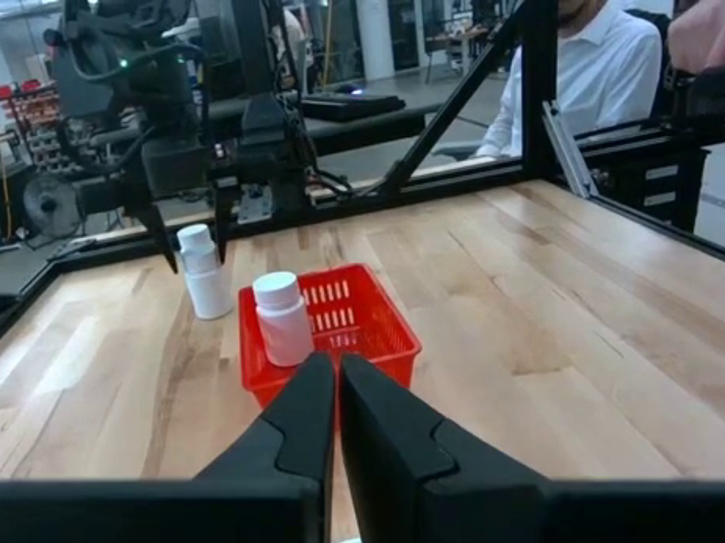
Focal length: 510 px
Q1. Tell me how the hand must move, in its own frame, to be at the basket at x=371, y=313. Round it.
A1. 5 centimeters right, 10 centimeters down and 28 centimeters forward

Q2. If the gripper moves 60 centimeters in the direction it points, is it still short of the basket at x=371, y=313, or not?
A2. no

